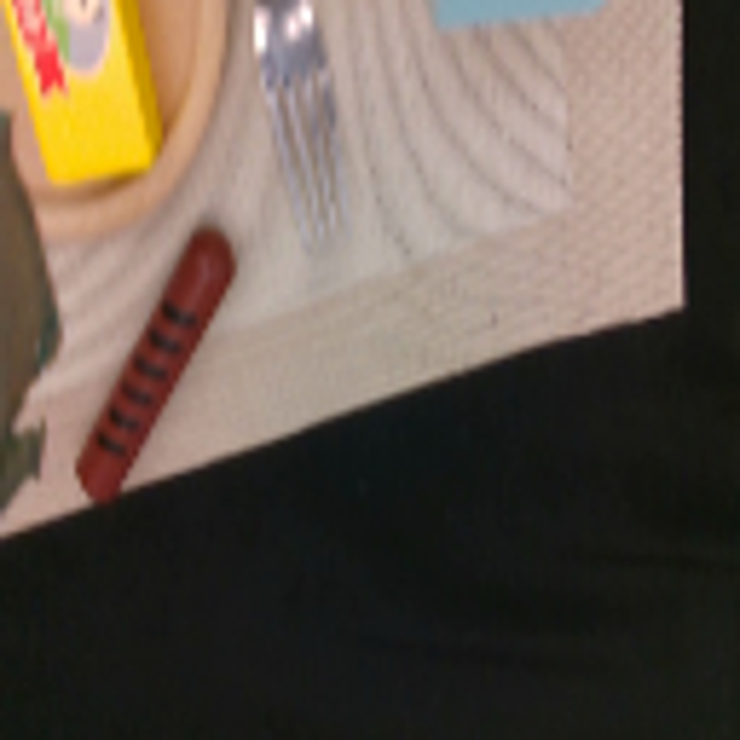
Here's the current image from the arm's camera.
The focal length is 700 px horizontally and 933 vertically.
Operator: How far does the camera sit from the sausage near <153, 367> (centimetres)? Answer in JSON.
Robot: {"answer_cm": 26.6}
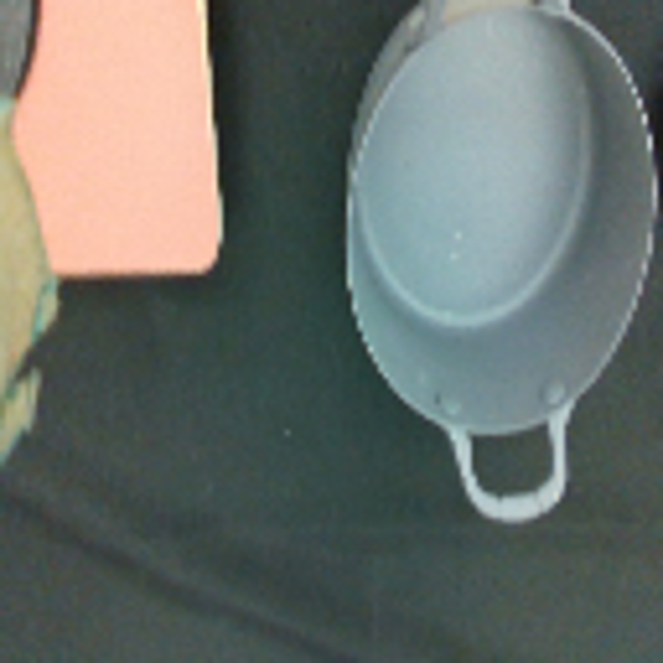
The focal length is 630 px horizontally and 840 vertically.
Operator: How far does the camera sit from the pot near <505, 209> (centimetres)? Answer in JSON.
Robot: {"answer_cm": 29.2}
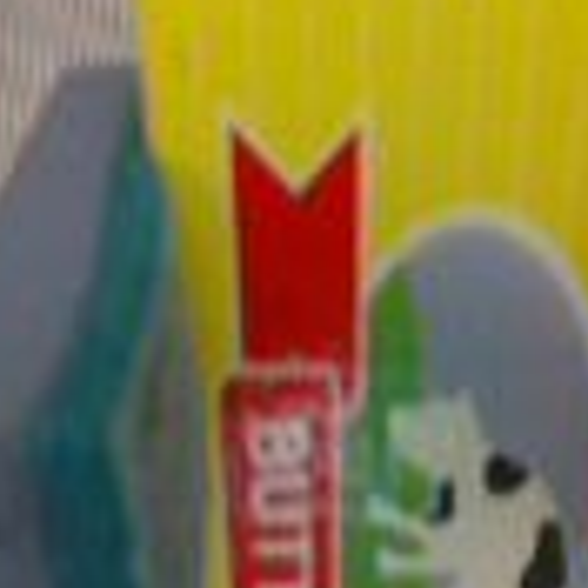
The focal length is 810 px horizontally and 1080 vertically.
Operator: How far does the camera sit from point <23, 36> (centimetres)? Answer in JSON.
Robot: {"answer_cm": 16.1}
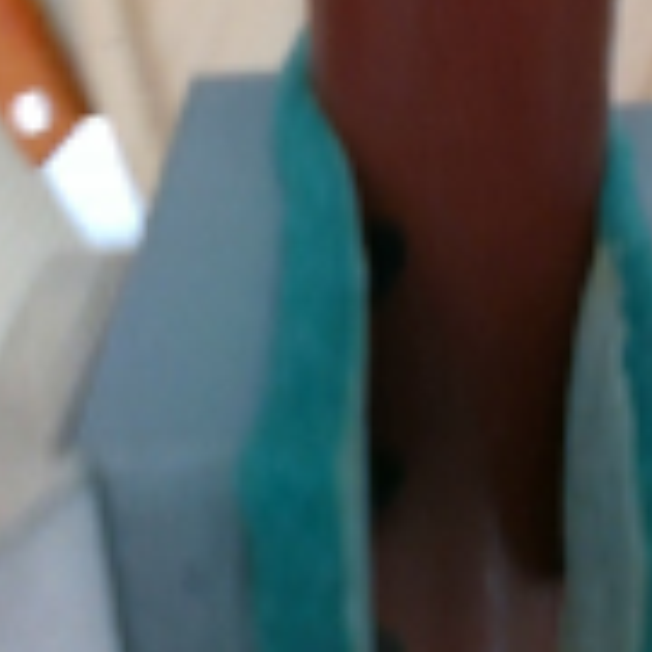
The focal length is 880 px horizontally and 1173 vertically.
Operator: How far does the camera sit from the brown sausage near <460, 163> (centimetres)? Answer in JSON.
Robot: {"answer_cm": 6.9}
